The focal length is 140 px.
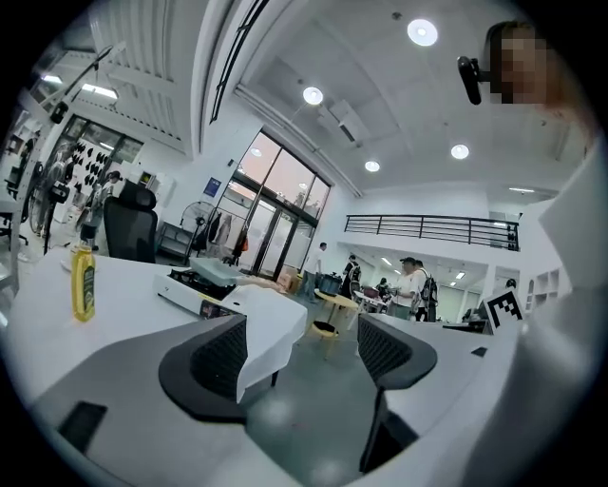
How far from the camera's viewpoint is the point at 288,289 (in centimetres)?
425.2

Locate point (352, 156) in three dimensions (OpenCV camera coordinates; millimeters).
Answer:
(2016, -3597, 5240)

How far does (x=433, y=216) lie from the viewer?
3.664 m

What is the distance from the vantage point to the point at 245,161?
149.13 inches

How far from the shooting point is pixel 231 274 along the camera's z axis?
587 mm

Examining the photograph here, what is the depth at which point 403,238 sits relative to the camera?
421.6 cm

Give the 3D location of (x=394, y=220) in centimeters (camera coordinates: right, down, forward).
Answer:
(331.6, -84.5, 471.3)

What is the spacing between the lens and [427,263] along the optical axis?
412.1cm

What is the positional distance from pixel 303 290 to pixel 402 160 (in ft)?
19.421

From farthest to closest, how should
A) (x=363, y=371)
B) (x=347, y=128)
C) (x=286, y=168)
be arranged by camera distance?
1. (x=286, y=168)
2. (x=347, y=128)
3. (x=363, y=371)

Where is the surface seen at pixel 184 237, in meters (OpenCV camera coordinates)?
(-2.810, -0.139, 2.803)

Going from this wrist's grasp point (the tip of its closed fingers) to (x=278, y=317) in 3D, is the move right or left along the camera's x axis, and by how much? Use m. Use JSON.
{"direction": "left", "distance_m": 0.132}

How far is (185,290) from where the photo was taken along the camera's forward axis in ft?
1.195

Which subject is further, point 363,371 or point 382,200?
point 382,200

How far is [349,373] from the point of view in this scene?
1.247m

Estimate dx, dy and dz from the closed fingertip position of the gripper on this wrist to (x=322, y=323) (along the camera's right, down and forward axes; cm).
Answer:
(24.4, 105.8, 170.2)

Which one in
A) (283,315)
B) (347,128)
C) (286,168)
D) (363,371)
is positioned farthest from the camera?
(286,168)

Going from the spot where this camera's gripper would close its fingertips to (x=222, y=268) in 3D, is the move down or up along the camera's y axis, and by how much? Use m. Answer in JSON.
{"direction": "down", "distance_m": 0.064}

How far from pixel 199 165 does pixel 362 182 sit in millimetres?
6478

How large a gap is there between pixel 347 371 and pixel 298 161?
592.0 centimetres

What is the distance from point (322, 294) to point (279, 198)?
372.0 cm

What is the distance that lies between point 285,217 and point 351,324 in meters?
3.751

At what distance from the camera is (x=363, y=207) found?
599.3 cm

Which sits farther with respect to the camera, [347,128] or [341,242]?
[341,242]

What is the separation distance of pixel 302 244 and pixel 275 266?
1375mm

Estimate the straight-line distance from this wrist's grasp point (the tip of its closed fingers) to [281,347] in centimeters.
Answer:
54.3

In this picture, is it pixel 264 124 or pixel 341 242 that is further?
pixel 341 242
